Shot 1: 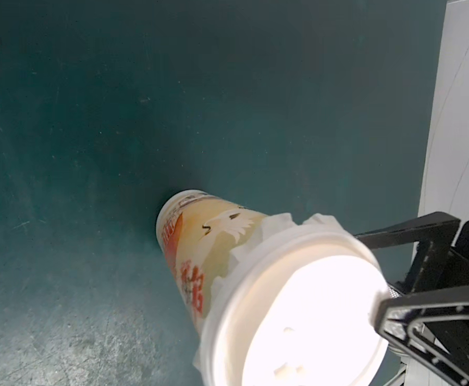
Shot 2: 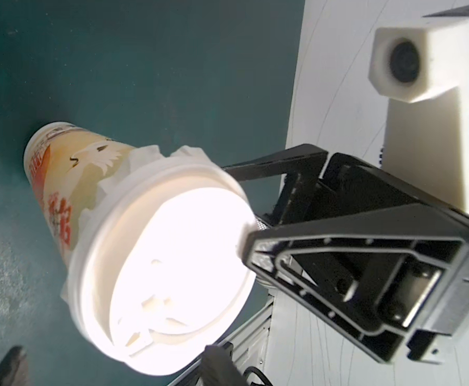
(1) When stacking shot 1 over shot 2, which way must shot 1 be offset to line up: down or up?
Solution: up
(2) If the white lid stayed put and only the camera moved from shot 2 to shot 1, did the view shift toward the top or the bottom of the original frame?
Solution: the top
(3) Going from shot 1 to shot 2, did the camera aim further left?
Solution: no
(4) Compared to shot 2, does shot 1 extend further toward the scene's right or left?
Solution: left
